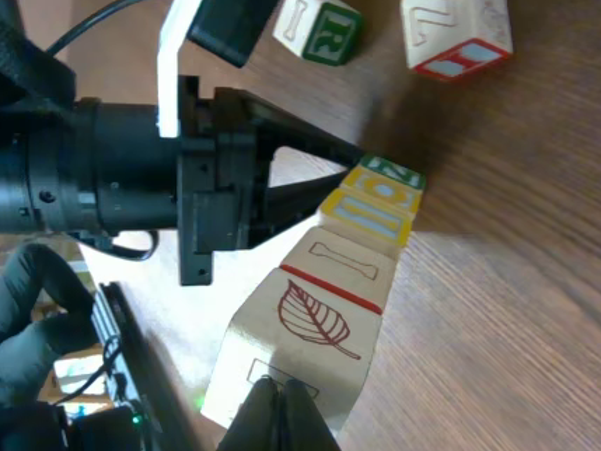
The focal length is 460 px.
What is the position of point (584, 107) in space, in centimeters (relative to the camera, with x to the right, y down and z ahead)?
(10.2, -4.3, 16.9)

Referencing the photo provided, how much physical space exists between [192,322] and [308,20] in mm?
278

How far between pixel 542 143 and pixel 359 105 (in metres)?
0.099

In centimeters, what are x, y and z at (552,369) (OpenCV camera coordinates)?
(9.7, 5.6, 17.8)

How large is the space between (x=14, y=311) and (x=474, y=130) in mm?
1733

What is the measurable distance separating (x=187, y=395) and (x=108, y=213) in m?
0.288

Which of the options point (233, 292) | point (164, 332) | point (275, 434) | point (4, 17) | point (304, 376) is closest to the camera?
point (275, 434)

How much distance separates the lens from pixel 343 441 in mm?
265

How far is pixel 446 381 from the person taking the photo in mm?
213

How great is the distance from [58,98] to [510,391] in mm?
210

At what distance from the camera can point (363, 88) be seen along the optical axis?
24.8cm

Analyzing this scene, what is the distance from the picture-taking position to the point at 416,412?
0.226 m

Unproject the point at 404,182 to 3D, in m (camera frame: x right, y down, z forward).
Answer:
(0.045, -0.019, 0.201)

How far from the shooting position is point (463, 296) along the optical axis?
0.206 meters

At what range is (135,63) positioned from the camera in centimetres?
49.2

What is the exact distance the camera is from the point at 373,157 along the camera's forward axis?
21.6 cm

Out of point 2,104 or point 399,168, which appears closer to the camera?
point 2,104

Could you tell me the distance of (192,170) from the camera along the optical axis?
0.160 m

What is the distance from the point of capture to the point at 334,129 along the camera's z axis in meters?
0.265

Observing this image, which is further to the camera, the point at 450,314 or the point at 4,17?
the point at 450,314

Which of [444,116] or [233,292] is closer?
[444,116]

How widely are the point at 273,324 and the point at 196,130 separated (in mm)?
94

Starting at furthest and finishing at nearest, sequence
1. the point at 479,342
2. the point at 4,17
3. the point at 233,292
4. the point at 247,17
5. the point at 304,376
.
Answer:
the point at 233,292 → the point at 479,342 → the point at 247,17 → the point at 4,17 → the point at 304,376
